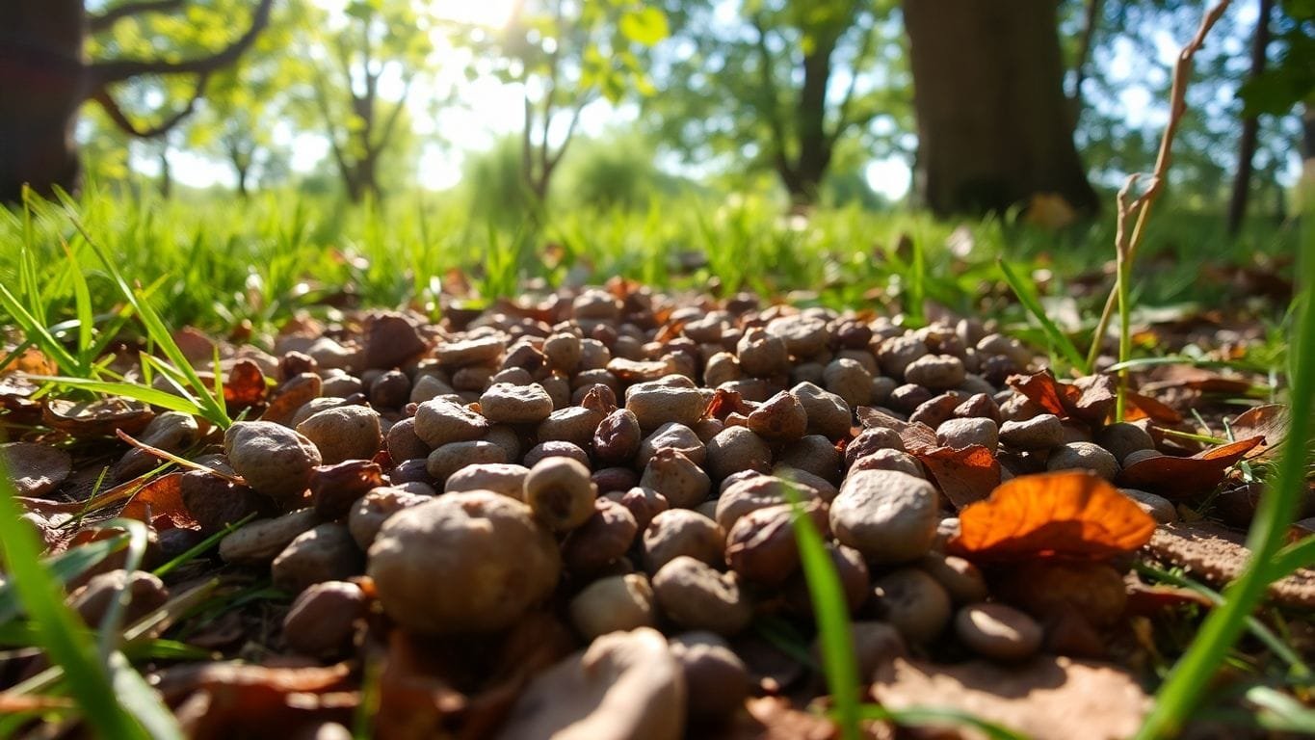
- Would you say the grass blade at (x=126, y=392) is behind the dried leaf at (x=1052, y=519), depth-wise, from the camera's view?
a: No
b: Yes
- b: Yes
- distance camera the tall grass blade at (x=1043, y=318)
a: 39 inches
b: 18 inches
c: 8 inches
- b: 18 inches
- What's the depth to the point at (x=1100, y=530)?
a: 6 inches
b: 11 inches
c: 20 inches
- b: 11 inches
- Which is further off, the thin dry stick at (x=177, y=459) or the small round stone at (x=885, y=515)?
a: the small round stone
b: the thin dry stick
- b: the thin dry stick
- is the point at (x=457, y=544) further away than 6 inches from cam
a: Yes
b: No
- a: Yes
